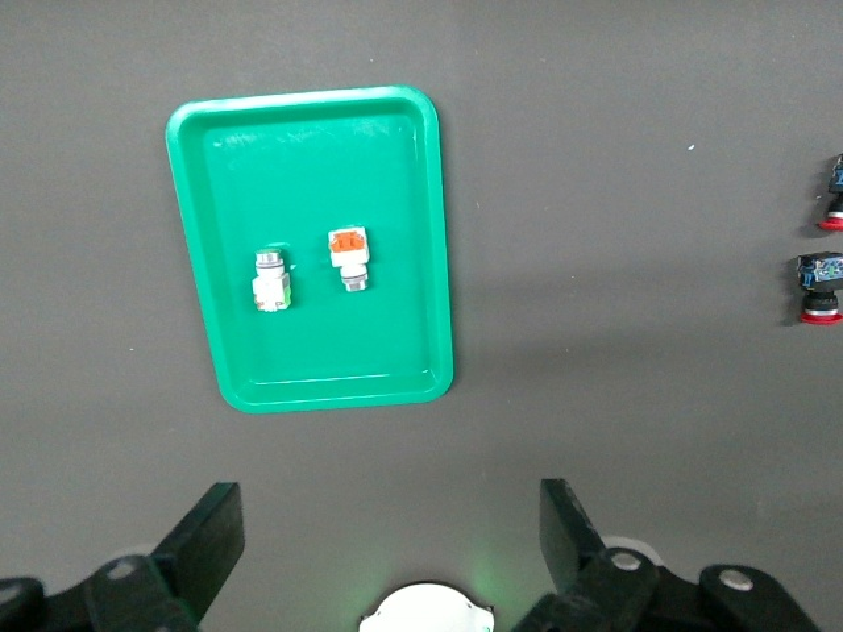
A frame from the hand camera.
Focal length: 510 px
- What is the fingertip distance to the green tray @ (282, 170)?
1: 44.3 centimetres 2: 23.0 centimetres
- 1
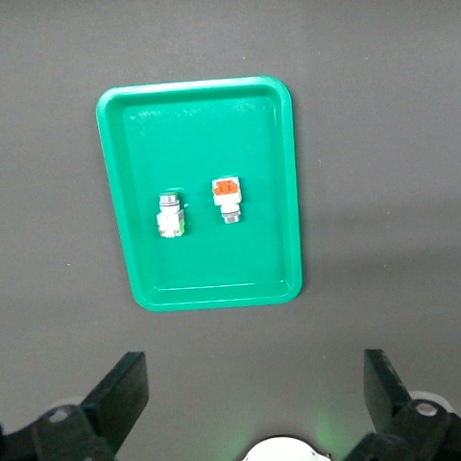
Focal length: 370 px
- What is the fingertip distance to the green tray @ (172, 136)?
1: 90.2 centimetres 2: 44.5 centimetres
- 2
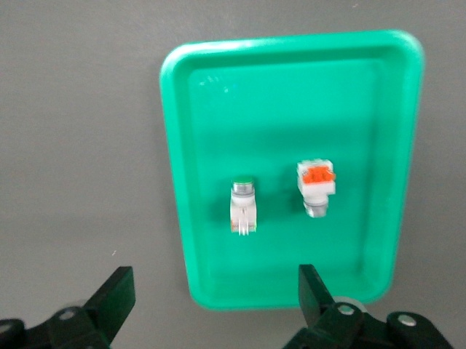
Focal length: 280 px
- What is the fingertip distance to the green tray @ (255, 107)?
1: 21.1 centimetres 2: 100.9 centimetres 3: 46.1 centimetres 4: 9.7 centimetres
- 1
